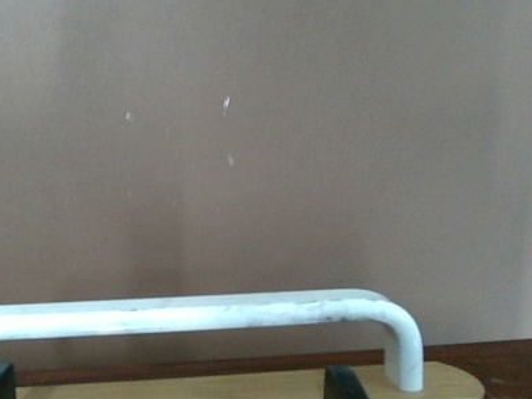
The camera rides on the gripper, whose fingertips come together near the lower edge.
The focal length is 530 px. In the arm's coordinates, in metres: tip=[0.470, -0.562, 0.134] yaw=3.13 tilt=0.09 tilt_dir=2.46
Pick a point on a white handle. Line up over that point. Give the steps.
White handle: at (145, 321)
Going straight down, the gripper lands at: (166, 269)
Gap right in the image ≈ -0.007 m
Gap up in the image ≈ 0.019 m (measured parallel to the ground, though from here the point appears below the landing spot)
Image right, in the arm's axes = (cos(yaw), sin(yaw)) = (cos(3.13), sin(3.13)) = (-1.000, 0.012)
Image up, in the arm's axes = (-sin(yaw), cos(yaw)) = (-0.012, -1.000)
Move = gap right × image right + gap up × image up = -0.007 × (-1.000, 0.012) + 0.019 × (-0.012, -1.000) = (0.007, -0.019) m
Target = tip + move = (0.470, -0.562) + (0.007, -0.019) = (0.477, -0.581) m
Distance to move = √(0.007² + (-0.019)²) = 0.02025 m
Lined up before moving (within 0.02 m)? 0.02025 ≥ 0.02, so no
